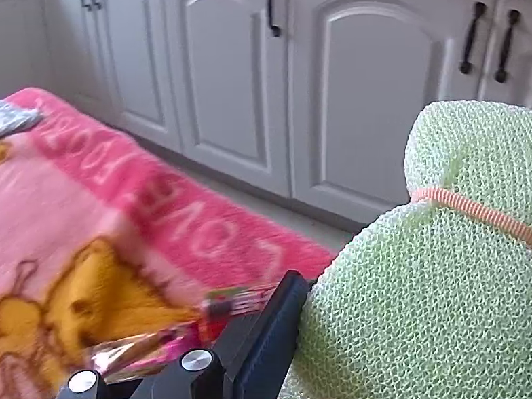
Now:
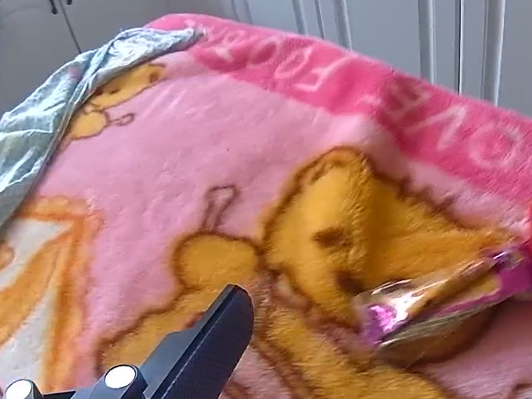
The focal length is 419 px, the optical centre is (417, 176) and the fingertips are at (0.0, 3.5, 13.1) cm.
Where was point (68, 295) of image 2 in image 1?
out of view
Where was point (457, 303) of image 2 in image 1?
[138, 362]
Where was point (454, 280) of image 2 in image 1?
[138, 345]
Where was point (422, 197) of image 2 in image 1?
[147, 280]
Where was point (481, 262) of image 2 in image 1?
[155, 334]
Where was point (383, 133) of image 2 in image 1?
[130, 226]
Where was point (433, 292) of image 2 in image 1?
[124, 352]
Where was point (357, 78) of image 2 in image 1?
[130, 174]
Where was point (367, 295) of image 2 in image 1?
[91, 349]
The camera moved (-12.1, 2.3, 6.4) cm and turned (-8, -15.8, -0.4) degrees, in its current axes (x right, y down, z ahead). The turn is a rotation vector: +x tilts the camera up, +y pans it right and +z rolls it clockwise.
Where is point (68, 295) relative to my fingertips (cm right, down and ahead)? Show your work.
Match in image 1: out of view, so can't triangulate
Estimated depth ≈ 18.2 cm
Right of the camera ≈ -21.4 cm
Down from the camera ≈ 7.3 cm
Offset = (right, down, depth) − fingertips = (-21.4, 7.3, 18.2) − (0.0, 3.5, 13.1) = (-21.4, 3.8, 5.1) cm
Is that point where the fingertips would close? no
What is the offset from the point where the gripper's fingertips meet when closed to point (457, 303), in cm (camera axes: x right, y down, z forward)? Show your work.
Match in image 1: (138, 362)
Lens distortion: too large to triangulate
Estimated depth ≈ 17.2 cm
Right of the camera ≈ 1.7 cm
Down from the camera ≈ 5.4 cm
Offset = (right, down, depth) − fingertips = (1.7, 5.4, 17.2) − (0.0, 3.5, 13.1) = (1.7, 1.9, 4.1) cm
Is that point where the fingertips would close? no
